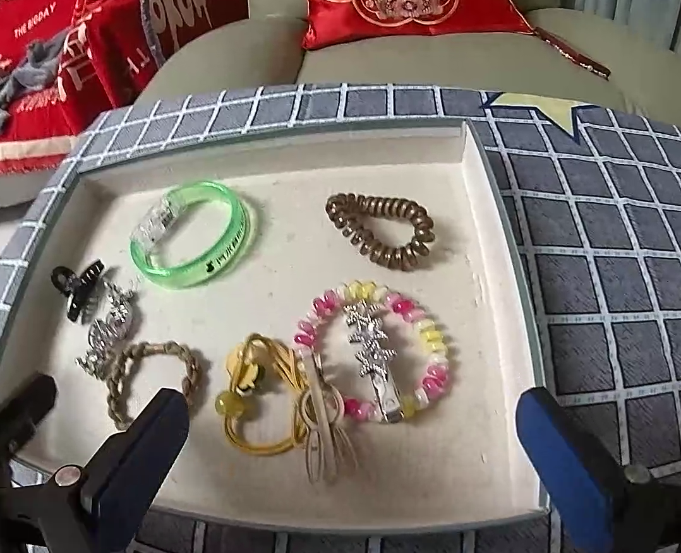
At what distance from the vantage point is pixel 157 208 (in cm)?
23.1

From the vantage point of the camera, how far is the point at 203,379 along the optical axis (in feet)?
0.592

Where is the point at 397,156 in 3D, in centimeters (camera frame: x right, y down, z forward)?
(3.6, -7.7, 23.9)

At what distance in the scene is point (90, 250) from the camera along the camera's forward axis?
0.798 ft

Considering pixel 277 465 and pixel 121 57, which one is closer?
pixel 277 465

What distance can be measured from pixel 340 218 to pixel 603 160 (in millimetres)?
208

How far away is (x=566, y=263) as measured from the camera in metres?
0.193

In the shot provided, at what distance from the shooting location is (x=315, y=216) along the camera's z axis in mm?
228

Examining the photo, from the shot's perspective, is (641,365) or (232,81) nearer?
(641,365)

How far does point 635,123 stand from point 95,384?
0.457m

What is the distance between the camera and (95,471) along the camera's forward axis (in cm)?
6.4

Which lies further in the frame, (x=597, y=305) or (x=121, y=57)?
(x=121, y=57)

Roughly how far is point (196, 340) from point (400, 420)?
111mm

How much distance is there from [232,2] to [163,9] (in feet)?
1.129

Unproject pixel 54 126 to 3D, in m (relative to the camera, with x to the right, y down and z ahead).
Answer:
(-0.738, -0.387, 0.743)

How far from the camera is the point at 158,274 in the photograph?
20.2cm

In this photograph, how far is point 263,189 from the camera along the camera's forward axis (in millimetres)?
247
